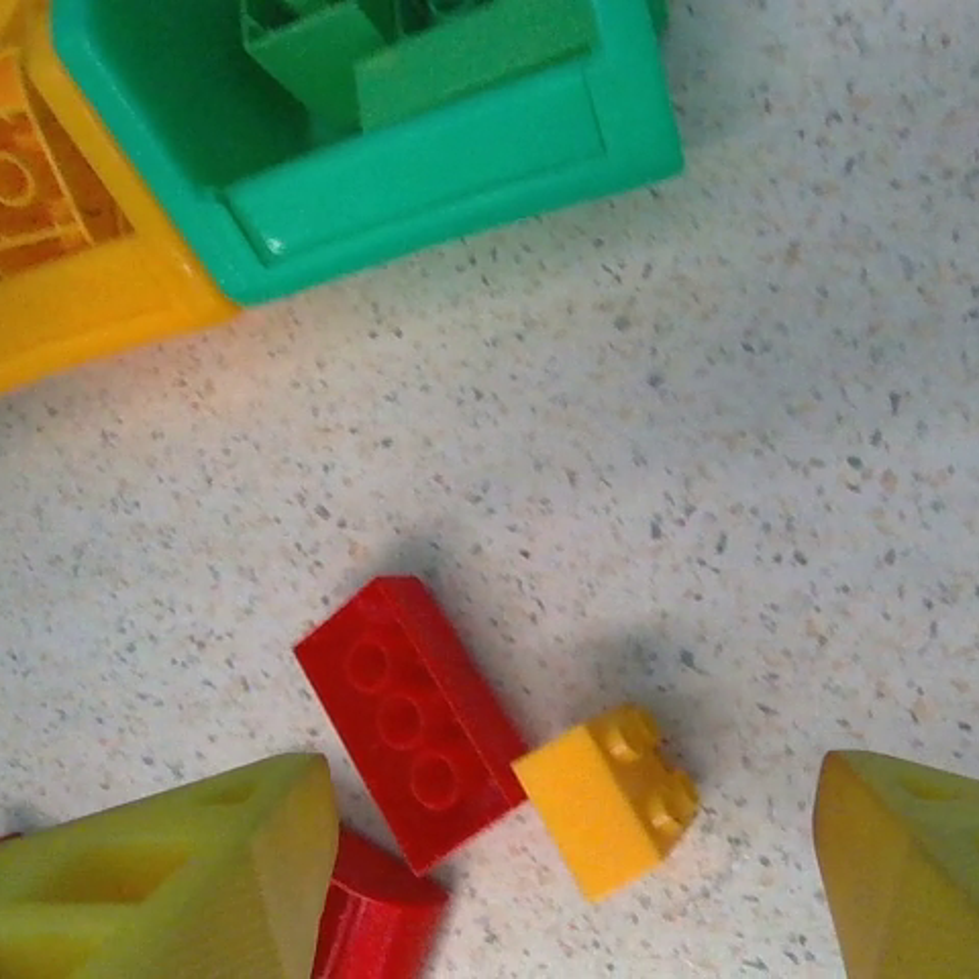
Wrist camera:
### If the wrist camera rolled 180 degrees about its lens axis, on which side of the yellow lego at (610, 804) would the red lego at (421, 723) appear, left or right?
right

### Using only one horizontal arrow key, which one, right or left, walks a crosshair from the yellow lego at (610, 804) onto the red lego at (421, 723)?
left

